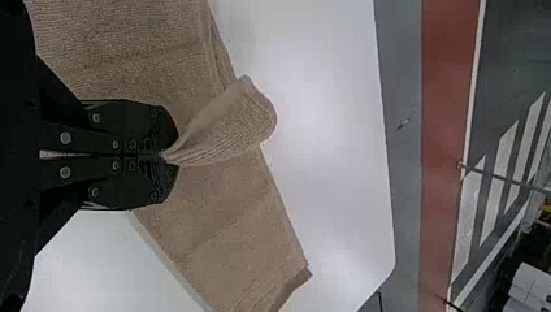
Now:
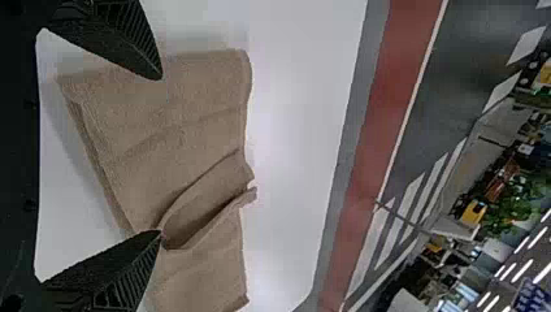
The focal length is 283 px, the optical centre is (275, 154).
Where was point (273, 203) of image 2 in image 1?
[309, 148]
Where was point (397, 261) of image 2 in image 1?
[507, 233]
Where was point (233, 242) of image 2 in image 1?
[267, 199]
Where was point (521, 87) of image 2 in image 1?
out of view
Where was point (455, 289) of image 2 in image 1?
out of view
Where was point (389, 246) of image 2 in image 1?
[491, 215]
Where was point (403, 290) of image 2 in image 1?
[525, 265]
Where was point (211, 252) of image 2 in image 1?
[242, 213]
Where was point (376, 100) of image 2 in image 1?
[431, 49]
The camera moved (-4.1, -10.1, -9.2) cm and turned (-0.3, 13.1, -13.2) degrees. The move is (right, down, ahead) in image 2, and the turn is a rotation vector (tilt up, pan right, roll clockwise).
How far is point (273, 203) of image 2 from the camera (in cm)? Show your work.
In image 1: (309, 148)
Lens distortion: small
Without the rotation = (309, 148) rotated by (0.3, -13.1, 13.2) degrees = (245, 147)
Disparity in y = 147 − 203 = -56 px
Pixels from centre = 147 − 154 = -7 px
Depth = (focal length × move down − pixels from centre × move ahead) ÷ disparity = (283 × (-10.1) − (-7) × (-9.2)) ÷ (-56) = (-2858.3 − 64.4) ÷ (-56) = -2922.7 ÷ (-56) = 52.2 cm
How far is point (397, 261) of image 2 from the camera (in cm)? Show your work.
In image 1: (507, 233)
Lens distortion: small
Without the rotation = (507, 233) rotated by (0.3, -13.1, 13.2) degrees = (395, 258)
Disparity in y = 258 − 261 = -3 px, too small to triangulate
Estimated depth ≈ 638.1 cm
